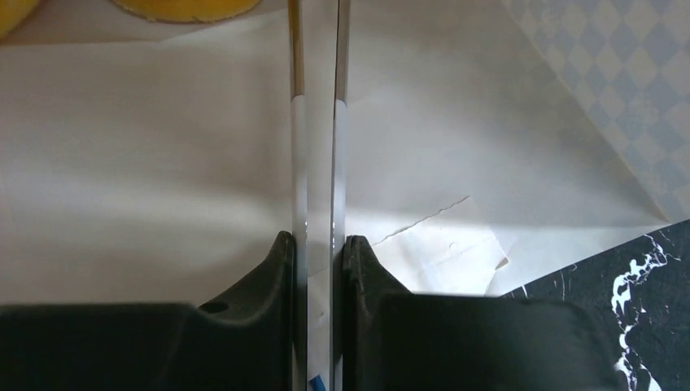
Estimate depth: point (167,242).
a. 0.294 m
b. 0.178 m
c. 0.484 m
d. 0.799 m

b

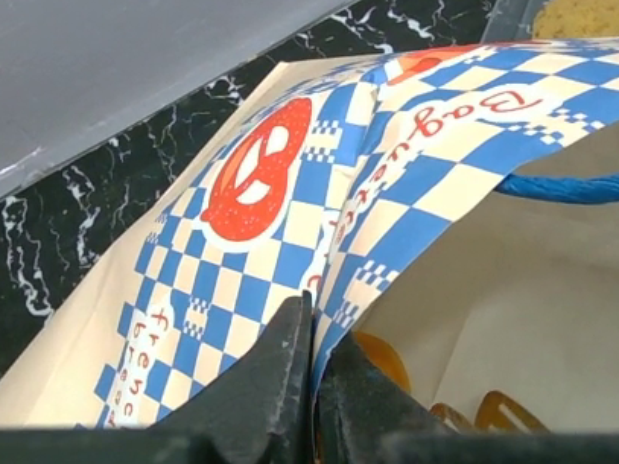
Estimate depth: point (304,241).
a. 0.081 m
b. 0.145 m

b

